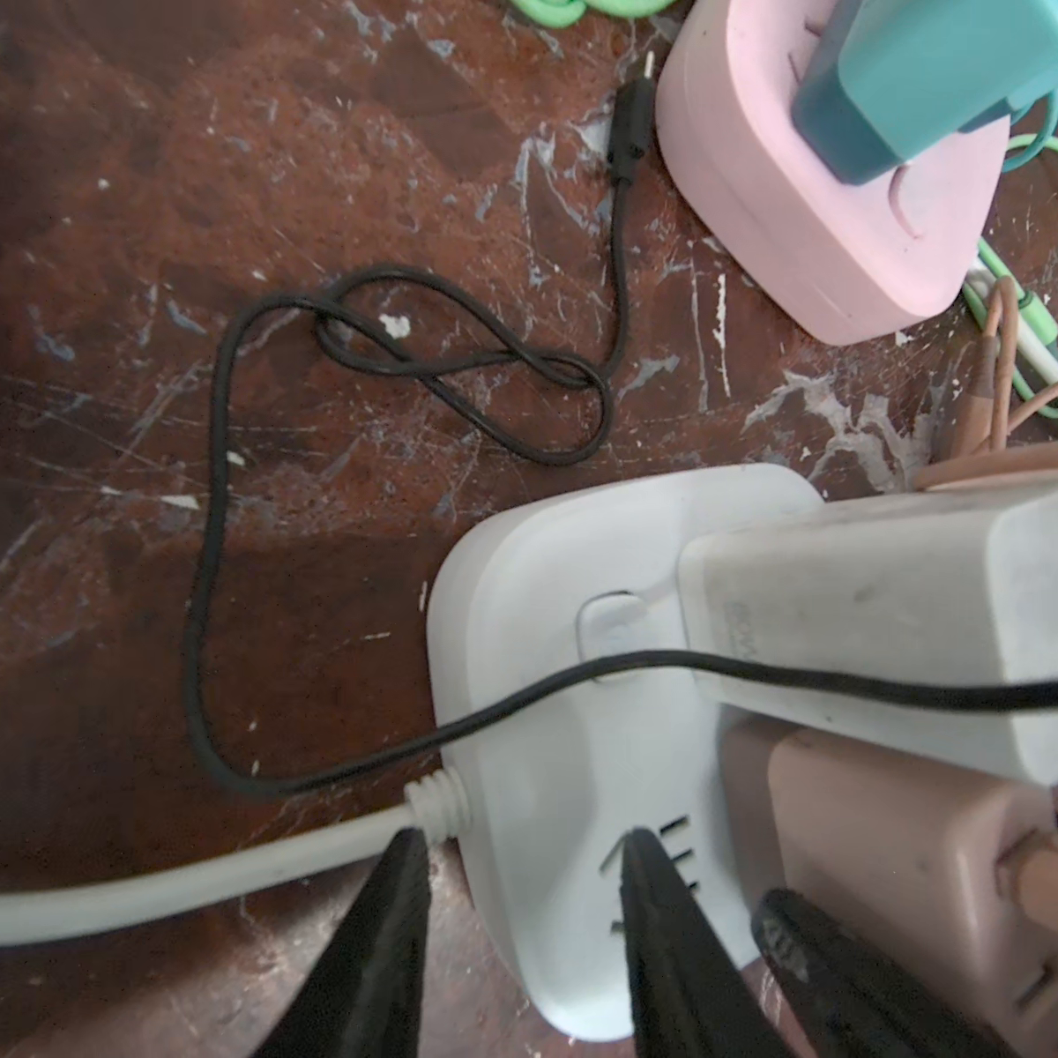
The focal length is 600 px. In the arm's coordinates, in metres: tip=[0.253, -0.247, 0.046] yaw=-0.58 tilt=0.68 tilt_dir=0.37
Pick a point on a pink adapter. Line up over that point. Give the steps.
Pink adapter: pixel (861, 255)
Going straight down, the gripper lands at: (497, 845)
Error right in the image ≈ 0.096 m
Error up in the image ≈ 0.117 m
Image right, in the arm's axes = (cos(yaw), sin(yaw)) = (cos(-0.58), sin(-0.58)) = (0.836, -0.548)
Image up, in the arm's axes = (-sin(yaw), cos(yaw)) = (0.548, 0.836)
Move = error right · image right + error up · image up = 0.096 · (0.836, -0.548) + 0.117 · (0.548, 0.836) = (0.144, 0.045) m
New position = tip + move = (0.253, -0.247) + (0.144, 0.045) = (0.397, -0.202) m
Distance to move = √(0.144² + 0.045²) = 0.151 m
Lined up to begin with (within 0.02 m)? 0.151 ≥ 0.02, so no
